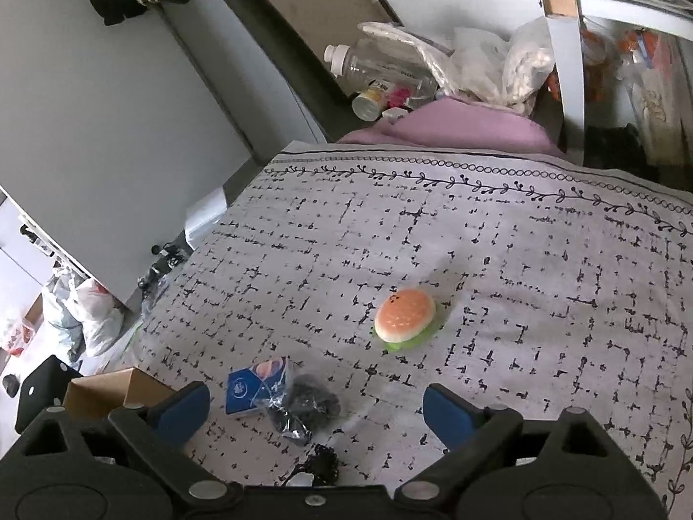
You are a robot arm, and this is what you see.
Operator: If the image is turned a quarter turn counterclockwise, does the packet at (254, 387) end up lower or higher than the burger?
Options: lower | higher
Robot: lower
Operator: If someone pokes the left side of the packet at (254, 387) from the camera's perspective, does it slide farther or closer with respect to the burger?
Options: farther | closer
Robot: closer
Operator: In top-left-origin pixel coordinates, would checking whether the y of the burger is below the y of the mask numerically return true?
Options: yes | no
Robot: yes
